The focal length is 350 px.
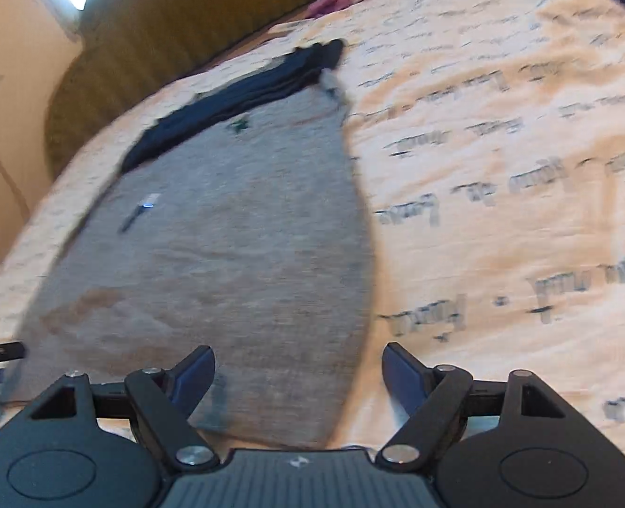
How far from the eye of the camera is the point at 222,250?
0.763ft

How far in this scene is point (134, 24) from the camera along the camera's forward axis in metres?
0.907

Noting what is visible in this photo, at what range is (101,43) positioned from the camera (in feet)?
2.845

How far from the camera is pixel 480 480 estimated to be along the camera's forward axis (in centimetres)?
4.6

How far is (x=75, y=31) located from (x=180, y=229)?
1.169 m

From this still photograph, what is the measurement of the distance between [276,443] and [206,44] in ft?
4.442

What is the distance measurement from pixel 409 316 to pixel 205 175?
0.254 m

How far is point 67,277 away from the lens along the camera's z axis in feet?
1.098

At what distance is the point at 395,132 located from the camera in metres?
0.249

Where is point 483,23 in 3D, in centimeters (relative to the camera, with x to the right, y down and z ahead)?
(22.0, -29.5, 33.8)

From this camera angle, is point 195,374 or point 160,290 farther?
point 160,290

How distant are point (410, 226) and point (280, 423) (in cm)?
11.8

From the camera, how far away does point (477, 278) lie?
15.0 cm

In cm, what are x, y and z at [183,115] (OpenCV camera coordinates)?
(-20.1, -21.9, 49.6)

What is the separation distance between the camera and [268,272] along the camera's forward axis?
0.201 metres

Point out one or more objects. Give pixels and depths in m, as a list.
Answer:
- headboard [190, 16]: 1.018 m

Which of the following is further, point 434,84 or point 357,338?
point 434,84

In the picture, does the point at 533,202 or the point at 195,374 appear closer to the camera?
the point at 195,374
